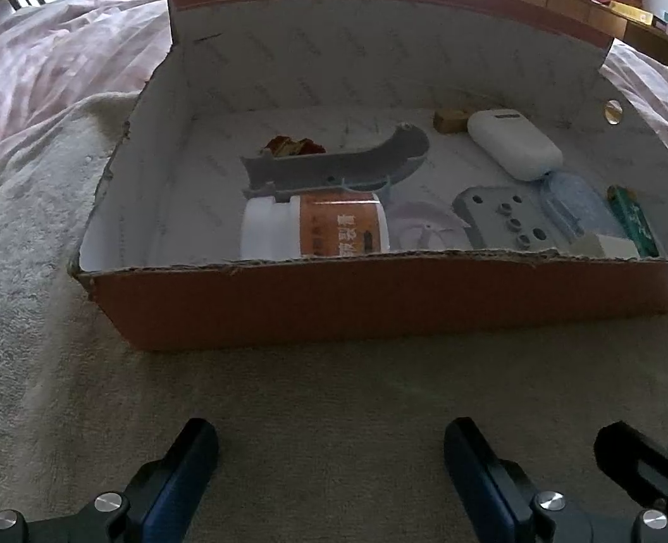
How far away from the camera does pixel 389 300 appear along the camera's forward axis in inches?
4.43

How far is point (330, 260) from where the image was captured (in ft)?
0.313

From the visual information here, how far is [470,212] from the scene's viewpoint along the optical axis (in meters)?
0.169

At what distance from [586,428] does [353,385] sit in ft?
0.308

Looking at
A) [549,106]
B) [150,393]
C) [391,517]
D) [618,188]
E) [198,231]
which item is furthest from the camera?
[549,106]

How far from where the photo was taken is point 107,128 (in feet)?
0.756

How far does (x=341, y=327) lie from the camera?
12.4cm

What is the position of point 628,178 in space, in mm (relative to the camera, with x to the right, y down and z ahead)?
(192, -69, 198)

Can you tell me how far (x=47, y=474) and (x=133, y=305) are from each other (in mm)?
75

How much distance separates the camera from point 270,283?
4.00 inches

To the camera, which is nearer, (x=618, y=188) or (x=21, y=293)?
(x=21, y=293)

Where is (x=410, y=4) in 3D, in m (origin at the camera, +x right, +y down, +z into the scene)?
(0.042, -0.153, 0.180)

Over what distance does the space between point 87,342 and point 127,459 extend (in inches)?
2.04

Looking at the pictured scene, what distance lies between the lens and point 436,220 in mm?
172

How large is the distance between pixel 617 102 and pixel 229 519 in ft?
1.026

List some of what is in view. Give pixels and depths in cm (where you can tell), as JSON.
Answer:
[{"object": "grey button plate", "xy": [509, 215], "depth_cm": 17.0}, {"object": "orange cardboard box", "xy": [395, 307], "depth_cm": 11.6}, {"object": "white-and-orange jar", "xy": [313, 225], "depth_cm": 11.3}, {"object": "pink patterned quilt", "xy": [16, 86]}, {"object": "green tube", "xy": [636, 219], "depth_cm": 17.5}, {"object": "white case", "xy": [513, 143], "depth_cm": 19.0}]

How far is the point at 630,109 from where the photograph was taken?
0.608 feet

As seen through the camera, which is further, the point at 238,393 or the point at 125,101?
the point at 125,101
